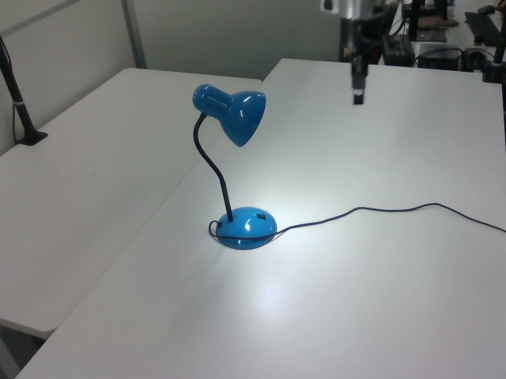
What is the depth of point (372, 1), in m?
0.874
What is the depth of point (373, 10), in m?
0.883
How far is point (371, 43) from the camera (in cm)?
92.1
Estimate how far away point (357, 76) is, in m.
0.933
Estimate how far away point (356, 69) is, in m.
0.926
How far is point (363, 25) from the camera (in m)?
0.903
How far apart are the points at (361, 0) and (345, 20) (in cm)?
6.7
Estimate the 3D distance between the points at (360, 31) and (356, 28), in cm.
0.8
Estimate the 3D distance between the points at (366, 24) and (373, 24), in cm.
1.5
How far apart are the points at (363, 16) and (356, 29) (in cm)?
2.9
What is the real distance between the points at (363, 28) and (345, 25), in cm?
3.5
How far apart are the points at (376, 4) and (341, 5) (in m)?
0.064
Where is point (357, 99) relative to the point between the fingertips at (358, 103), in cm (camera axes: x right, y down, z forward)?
-0.5, -0.5, -1.7
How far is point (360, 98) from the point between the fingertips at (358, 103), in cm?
2.3
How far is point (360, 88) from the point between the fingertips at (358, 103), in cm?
4.3
